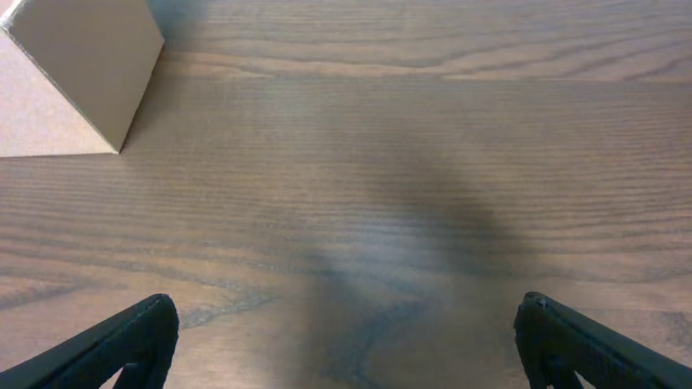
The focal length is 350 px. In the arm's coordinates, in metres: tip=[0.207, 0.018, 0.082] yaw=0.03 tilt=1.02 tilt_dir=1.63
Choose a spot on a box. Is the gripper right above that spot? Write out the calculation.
Box: pixel (80, 44)
Spot straight below the gripper: (349, 369)
Error right in the picture ≈ -0.163 m
Error up in the picture ≈ 0.168 m
Picture right, in the arm's axes = (cos(yaw), sin(yaw)) = (cos(0.03), sin(0.03)) = (1.000, 0.030)
Picture up, in the arm's axes = (-sin(yaw), cos(yaw)) = (-0.030, 1.000)
Move = error right × picture right + error up × picture up = -0.163 × (1.000, 0.030) + 0.168 × (-0.030, 1.000) = (-0.168, 0.163) m
New position = tip + move = (0.207, 0.018) + (-0.168, 0.163) = (0.039, 0.181) m
Distance to move = √((-0.168)² + 0.163²) = 0.234 m
Lined up (within 0.02 m)? 0.234 ≥ 0.02, so no
